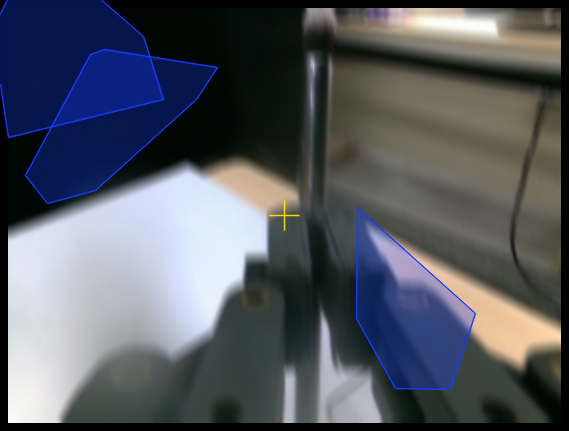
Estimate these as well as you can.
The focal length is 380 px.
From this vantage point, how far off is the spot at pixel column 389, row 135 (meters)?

1.56 meters

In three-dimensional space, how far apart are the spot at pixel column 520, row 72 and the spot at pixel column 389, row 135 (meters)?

0.75 meters

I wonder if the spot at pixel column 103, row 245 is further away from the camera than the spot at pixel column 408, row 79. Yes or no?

no

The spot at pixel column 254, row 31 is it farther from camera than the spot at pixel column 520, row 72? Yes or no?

yes

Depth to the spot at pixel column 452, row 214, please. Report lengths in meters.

1.65 meters

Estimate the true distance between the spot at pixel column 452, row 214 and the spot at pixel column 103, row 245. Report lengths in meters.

1.54 meters

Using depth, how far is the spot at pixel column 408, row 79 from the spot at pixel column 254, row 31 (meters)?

0.59 meters

